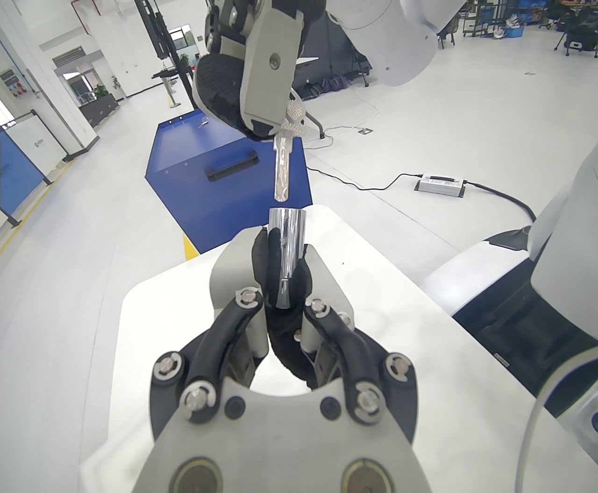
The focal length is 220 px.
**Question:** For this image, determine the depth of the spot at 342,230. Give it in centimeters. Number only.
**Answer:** 55.7

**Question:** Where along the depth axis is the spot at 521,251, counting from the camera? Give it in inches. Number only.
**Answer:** 26.0

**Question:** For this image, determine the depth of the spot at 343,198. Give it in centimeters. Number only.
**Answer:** 167.1

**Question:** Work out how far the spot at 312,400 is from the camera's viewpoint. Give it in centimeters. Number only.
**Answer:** 6.3

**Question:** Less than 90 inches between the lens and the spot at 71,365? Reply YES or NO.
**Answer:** YES

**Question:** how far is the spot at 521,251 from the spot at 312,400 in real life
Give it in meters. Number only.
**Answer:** 0.948

